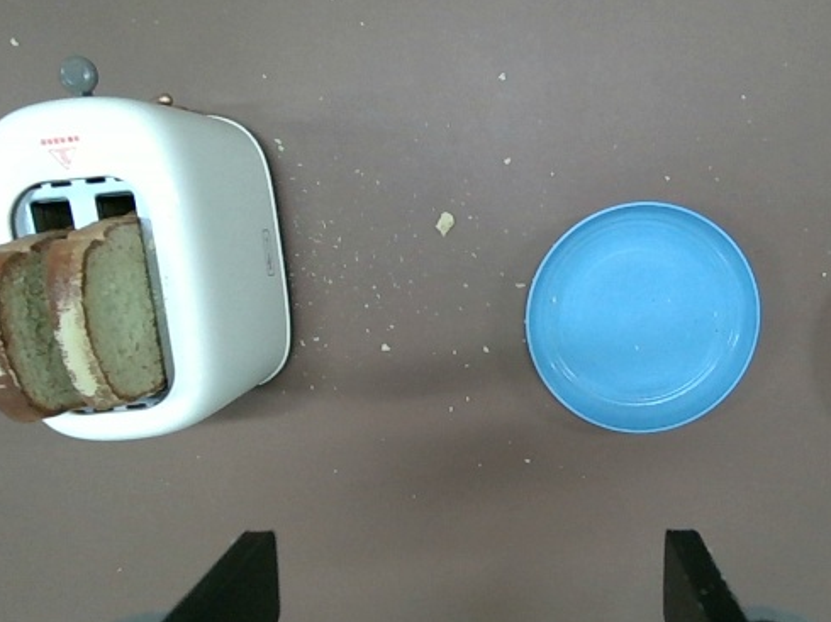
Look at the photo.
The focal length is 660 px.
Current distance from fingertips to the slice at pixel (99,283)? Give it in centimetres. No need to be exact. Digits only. 31
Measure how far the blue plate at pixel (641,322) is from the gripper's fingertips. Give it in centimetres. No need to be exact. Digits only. 43
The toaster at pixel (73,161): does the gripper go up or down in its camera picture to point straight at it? up
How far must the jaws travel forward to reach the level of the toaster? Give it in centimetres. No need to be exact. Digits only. 25
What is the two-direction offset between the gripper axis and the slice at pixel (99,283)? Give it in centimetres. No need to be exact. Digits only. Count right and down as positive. (-22, -5)
